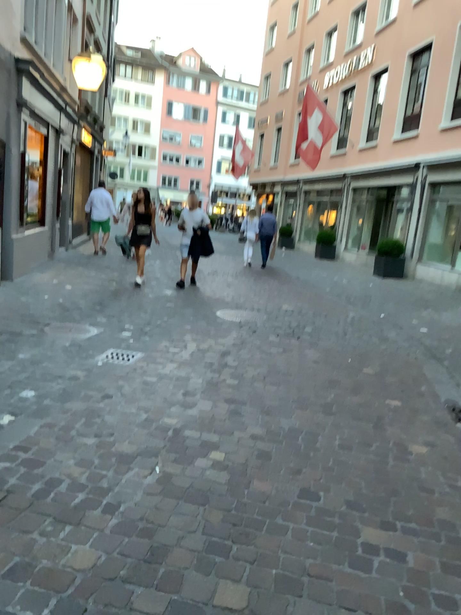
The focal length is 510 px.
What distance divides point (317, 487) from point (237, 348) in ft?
7.90

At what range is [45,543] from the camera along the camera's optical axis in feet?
6.11

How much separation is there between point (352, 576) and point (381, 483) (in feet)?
2.58

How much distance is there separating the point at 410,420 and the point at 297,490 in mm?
1393

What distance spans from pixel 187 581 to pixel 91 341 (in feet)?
10.1

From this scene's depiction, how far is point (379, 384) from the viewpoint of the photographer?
13.5 ft

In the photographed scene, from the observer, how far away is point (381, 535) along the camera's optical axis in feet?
6.95

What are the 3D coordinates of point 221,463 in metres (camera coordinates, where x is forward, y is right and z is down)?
(2.59, -0.04, 0.82)

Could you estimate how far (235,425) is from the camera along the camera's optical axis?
10.1ft

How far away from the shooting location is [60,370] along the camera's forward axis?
12.3 feet

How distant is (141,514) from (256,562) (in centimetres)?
52

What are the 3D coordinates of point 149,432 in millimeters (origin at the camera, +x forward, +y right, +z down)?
(2854, -450, 734)

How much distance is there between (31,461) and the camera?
95.4 inches

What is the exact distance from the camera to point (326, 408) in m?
3.50

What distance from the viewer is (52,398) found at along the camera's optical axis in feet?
10.5

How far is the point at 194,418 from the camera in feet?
10.2

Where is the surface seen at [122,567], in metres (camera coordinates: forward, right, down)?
(1.78, -0.37, 0.93)
